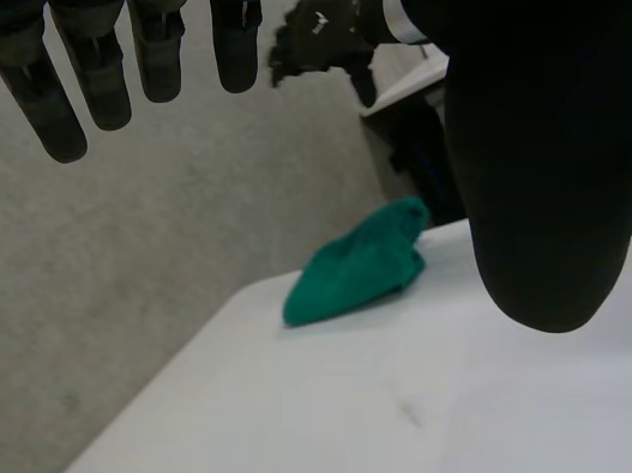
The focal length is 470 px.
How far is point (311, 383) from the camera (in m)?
0.534
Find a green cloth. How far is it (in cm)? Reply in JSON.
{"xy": [374, 261], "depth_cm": 60.6}
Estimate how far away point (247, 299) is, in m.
0.938
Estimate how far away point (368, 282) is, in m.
0.601
